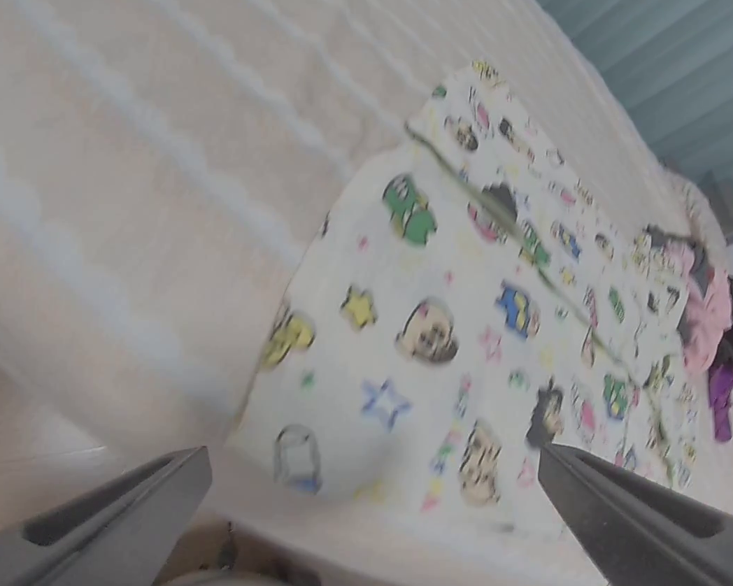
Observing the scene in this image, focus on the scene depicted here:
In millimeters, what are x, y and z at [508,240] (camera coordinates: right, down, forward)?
(118, -43, 288)

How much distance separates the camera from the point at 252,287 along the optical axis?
166mm

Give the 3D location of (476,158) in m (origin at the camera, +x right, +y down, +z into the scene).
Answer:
(0.100, -0.122, 0.310)

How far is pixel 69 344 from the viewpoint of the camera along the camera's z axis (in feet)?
0.408

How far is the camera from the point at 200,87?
0.597 ft

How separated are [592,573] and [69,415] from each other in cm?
39.8

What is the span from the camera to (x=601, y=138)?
646 mm

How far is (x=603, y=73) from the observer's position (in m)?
1.181

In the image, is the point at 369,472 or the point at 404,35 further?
the point at 404,35

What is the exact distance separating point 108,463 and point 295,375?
95mm

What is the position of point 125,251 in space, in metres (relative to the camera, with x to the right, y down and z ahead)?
(-0.105, -0.017, 0.140)

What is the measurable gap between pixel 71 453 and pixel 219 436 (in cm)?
6.7

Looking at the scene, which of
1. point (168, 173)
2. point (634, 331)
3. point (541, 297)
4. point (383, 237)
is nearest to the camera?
point (168, 173)

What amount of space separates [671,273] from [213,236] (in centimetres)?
71.4

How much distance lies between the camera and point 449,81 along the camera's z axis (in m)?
0.339

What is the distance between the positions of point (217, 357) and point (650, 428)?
1.536 feet

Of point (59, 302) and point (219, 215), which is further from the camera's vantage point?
point (219, 215)

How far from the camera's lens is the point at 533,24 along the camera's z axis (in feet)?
2.321

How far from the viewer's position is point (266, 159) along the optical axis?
0.634 feet

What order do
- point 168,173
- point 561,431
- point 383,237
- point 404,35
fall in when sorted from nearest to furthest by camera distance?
point 168,173 → point 383,237 → point 561,431 → point 404,35

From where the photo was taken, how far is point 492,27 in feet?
1.651

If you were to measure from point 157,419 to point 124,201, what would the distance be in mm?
97

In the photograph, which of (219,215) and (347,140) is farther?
(347,140)
